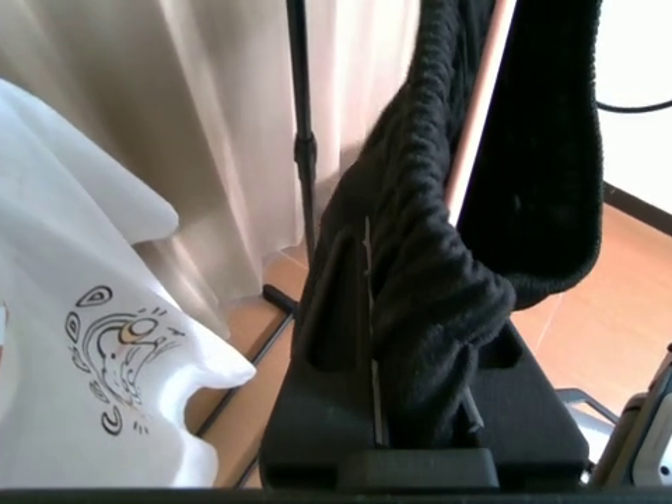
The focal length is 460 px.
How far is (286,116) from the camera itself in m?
0.99

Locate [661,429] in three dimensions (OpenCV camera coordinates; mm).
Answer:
(317, 173, 426)

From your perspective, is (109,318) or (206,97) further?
(206,97)

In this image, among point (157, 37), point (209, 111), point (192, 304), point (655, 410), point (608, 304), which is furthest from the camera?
point (608, 304)

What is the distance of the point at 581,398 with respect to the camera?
3.547 feet

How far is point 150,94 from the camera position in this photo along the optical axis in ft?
2.14

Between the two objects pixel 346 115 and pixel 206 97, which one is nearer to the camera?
pixel 206 97

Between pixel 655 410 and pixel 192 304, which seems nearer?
pixel 655 410

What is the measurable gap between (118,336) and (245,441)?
0.75 meters

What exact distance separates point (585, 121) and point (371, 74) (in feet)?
3.78

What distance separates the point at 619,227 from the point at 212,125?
4.810ft

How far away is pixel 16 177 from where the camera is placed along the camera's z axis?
387 millimetres

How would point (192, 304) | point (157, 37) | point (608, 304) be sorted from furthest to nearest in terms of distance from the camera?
1. point (608, 304)
2. point (192, 304)
3. point (157, 37)

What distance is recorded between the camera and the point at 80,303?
473 mm

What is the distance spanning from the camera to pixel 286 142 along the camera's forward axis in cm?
105.8

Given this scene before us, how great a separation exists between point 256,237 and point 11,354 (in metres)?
0.95

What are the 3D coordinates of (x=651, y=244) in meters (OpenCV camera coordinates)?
(1.109, -0.027, 1.544)

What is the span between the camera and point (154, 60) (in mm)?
610

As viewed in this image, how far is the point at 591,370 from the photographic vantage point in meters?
1.35

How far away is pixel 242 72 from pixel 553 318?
3.886ft

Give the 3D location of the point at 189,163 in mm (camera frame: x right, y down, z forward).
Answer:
(-250, -153, 803)

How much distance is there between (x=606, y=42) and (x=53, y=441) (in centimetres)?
149.1

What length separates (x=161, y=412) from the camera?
725 millimetres
